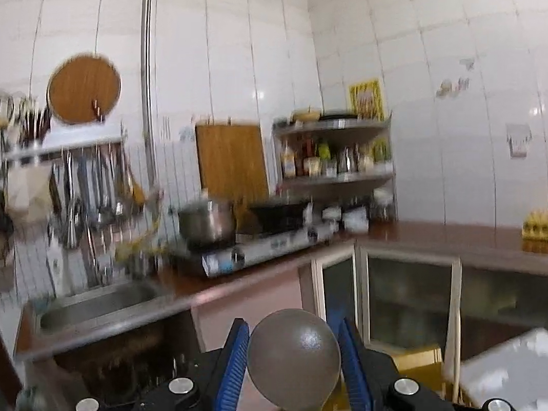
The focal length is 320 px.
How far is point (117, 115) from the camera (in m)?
1.231
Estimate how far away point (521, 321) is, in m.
1.074
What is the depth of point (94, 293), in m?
1.086
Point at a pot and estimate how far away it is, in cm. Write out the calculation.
Pixel: (208, 220)
Edges: (179, 227), (235, 219)
Size in the image = sqrt((235 - 179)^2 + (227 - 219)^2) = 57 px
Actual size: about 23.8 cm
Depth = focal length * actual size / size in the image = 320 * 23.8 / 57 = 133.6 cm
